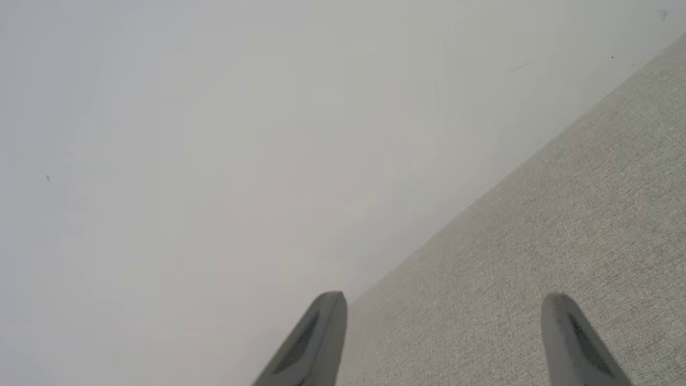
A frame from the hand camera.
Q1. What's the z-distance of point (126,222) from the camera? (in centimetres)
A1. 71.9 cm or so.

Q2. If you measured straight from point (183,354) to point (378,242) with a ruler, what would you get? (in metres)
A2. Roughly 0.397 m.

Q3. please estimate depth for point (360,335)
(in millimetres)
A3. The depth is 408 mm.

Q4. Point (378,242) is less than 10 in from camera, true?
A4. no

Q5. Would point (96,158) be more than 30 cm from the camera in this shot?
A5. yes

